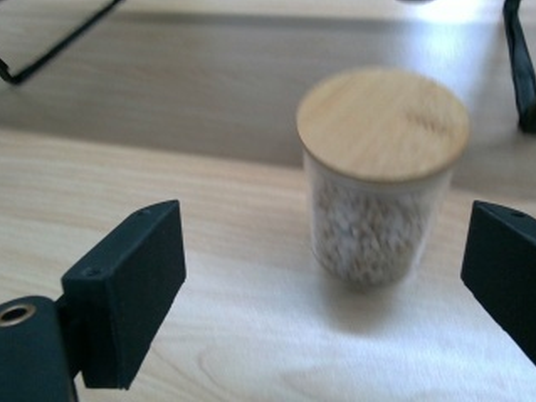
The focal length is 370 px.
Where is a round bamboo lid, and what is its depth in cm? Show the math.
Pixel: (382, 120)
Opposite edges: (298, 126), (467, 126)
Size in the image = 467 - 298 = 169 px
Real size ≈ 6.5 cm
Distance = focal length · real size / size in the image = 370 · 6.5 / 169 = 14.2 cm
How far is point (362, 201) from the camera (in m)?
0.14
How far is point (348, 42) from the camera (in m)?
0.35
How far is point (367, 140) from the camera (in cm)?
13.9
